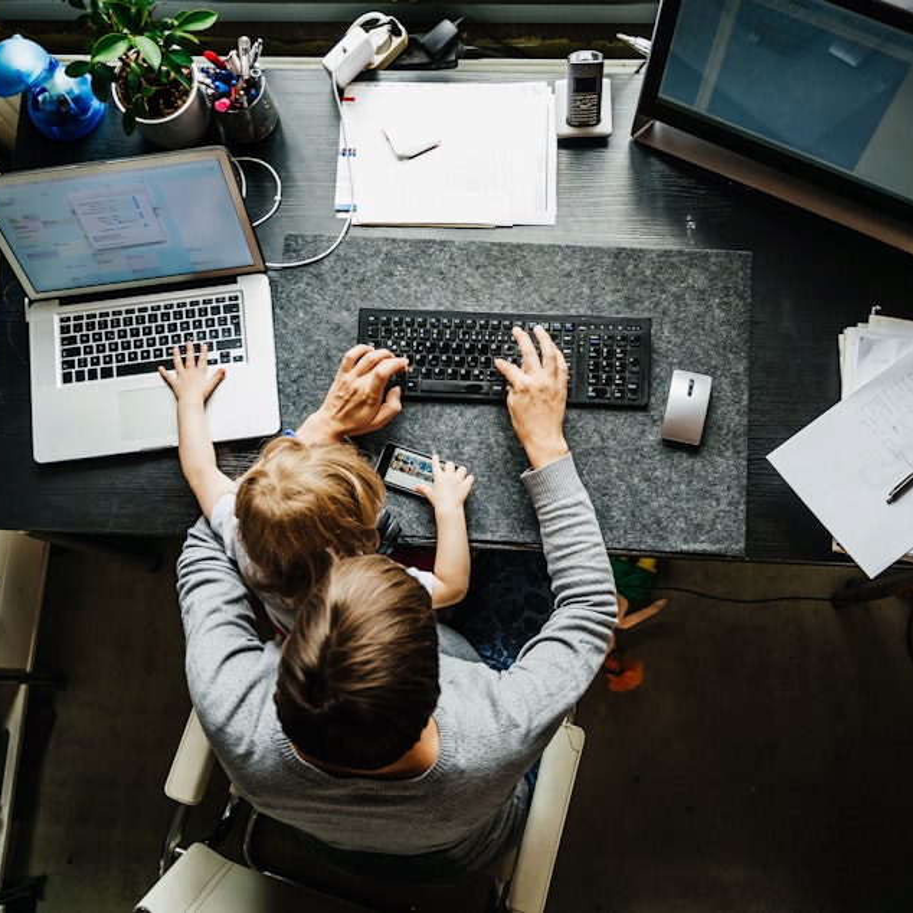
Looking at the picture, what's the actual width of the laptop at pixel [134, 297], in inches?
13.9in
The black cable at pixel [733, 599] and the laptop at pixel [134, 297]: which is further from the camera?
the black cable
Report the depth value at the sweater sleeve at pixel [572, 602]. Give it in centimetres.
157.8cm
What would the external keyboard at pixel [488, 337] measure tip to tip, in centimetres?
41.3cm
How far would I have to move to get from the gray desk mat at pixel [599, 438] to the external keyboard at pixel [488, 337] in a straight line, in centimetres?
21.3cm
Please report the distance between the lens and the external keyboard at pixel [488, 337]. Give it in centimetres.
170.9cm
